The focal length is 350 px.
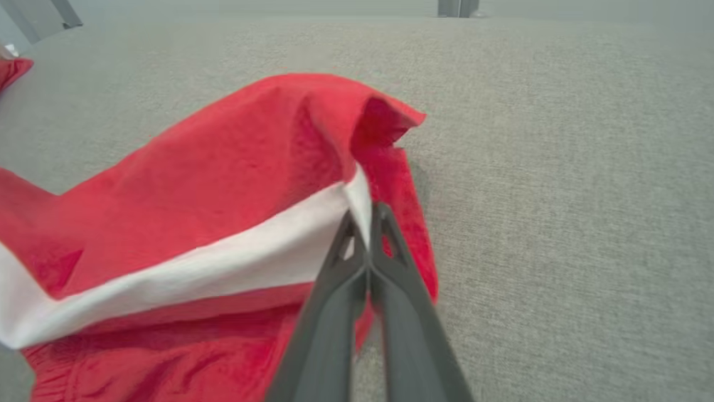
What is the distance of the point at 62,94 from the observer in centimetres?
33.2

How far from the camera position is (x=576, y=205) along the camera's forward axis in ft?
0.589

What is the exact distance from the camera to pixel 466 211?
184mm

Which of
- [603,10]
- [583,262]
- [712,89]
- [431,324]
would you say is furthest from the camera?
[603,10]

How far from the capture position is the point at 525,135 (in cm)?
21.4

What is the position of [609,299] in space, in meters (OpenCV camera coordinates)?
(0.109, 0.043, 0.151)

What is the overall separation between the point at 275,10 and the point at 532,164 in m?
0.713

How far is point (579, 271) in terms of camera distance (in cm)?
15.9

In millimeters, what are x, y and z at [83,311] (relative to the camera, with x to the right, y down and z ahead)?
(-100, 40, 125)

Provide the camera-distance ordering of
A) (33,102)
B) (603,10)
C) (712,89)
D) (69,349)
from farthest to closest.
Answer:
(603,10) > (33,102) > (712,89) > (69,349)

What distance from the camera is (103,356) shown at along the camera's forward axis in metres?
0.134

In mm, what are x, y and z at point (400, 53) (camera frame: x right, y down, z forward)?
(37, -127, 296)

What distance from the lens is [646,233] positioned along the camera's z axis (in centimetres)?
16.6

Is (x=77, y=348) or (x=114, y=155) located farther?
(x=114, y=155)

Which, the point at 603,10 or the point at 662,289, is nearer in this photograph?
the point at 662,289

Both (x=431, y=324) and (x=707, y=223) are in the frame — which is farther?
(x=707, y=223)

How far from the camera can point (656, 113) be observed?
0.215 meters

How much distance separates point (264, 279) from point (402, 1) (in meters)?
0.662

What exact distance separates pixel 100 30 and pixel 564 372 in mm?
603

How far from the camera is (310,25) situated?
1.188ft

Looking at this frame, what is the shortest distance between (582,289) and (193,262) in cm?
16.1

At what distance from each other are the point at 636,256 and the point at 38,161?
0.402 metres

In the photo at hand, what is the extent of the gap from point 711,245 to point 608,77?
0.139 metres
